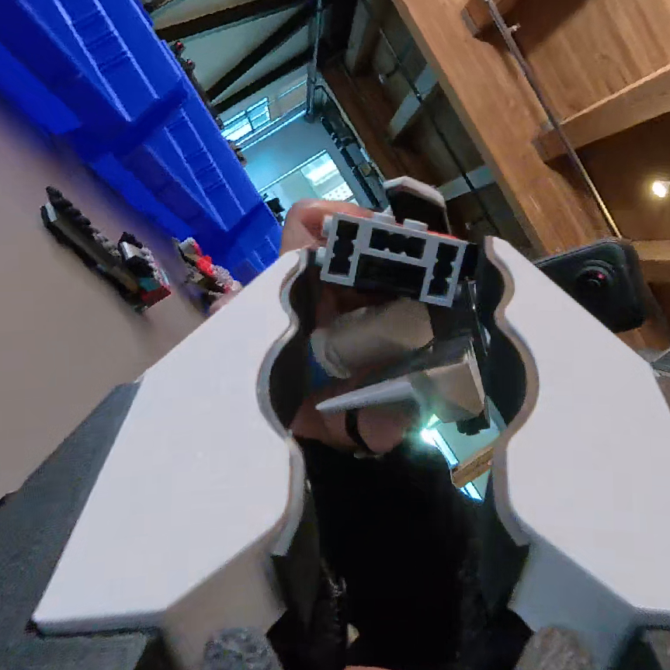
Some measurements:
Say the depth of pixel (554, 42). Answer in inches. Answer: Looks like 177.4in.
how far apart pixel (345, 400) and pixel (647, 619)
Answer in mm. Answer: The distance is about 147mm.
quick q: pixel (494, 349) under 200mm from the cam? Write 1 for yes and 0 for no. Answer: 1
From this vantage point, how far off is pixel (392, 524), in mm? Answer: Depth: 380mm.
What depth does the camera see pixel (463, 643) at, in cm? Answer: It's about 37.6cm away.
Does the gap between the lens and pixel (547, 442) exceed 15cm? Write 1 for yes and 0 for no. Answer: 0
